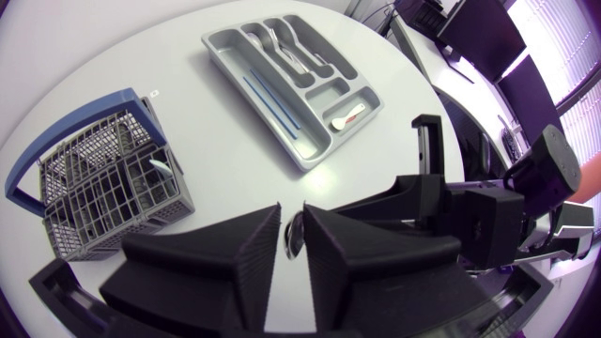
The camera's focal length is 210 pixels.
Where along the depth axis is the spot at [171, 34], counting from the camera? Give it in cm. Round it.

43 cm

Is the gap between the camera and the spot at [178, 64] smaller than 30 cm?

No

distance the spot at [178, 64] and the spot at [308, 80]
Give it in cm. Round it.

29 cm

